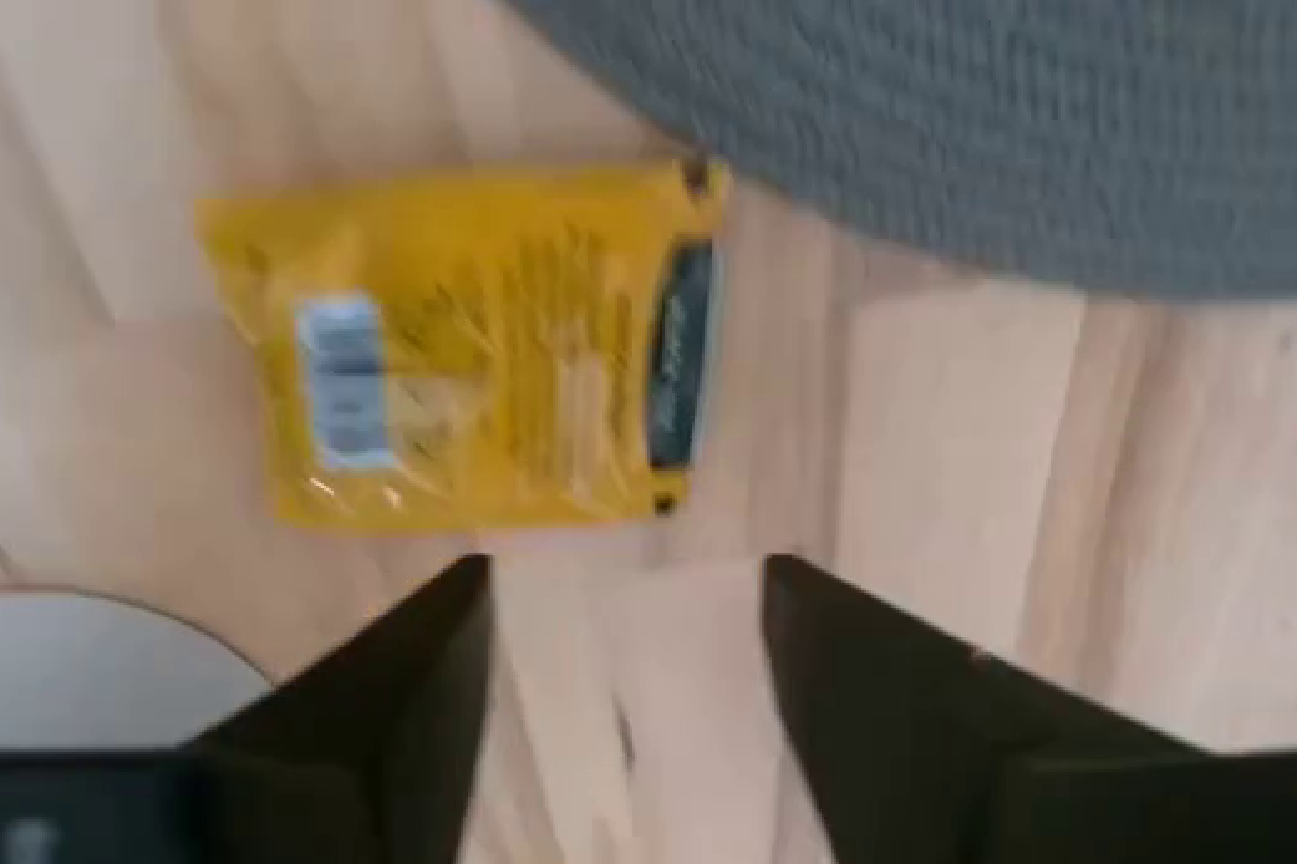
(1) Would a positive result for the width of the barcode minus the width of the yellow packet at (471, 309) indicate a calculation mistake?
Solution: Yes
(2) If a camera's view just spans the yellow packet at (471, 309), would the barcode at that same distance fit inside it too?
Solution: Yes
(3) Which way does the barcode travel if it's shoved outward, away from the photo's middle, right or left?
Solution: Left
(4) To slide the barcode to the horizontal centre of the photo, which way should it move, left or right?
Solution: Right
